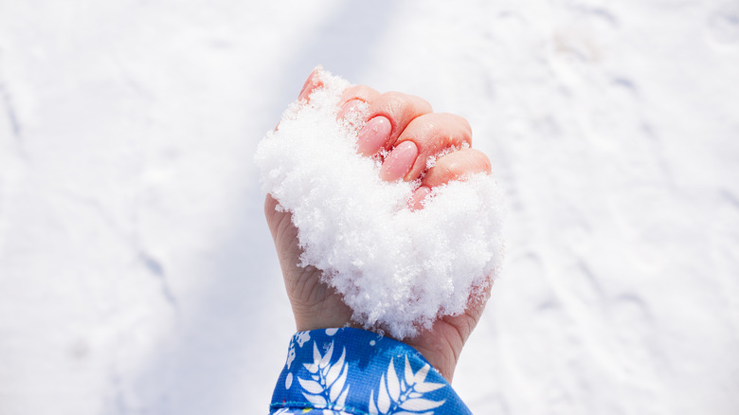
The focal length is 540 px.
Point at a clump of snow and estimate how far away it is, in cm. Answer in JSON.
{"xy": [379, 221], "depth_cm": 22.5}
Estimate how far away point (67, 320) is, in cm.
33.1
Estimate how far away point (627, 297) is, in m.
0.334
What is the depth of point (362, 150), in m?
0.249
